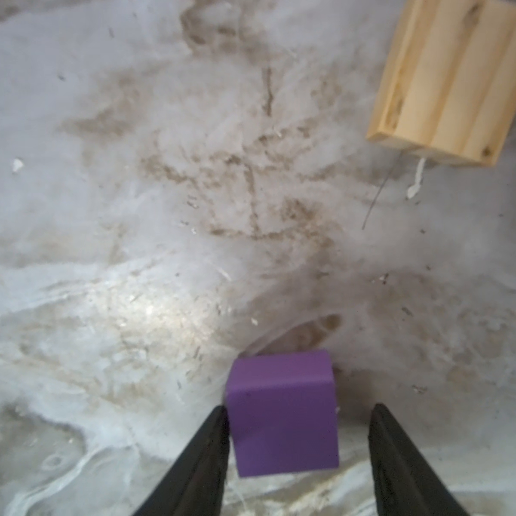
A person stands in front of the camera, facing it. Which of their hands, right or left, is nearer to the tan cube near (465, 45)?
left
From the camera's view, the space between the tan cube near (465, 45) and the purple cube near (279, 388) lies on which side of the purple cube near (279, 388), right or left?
right
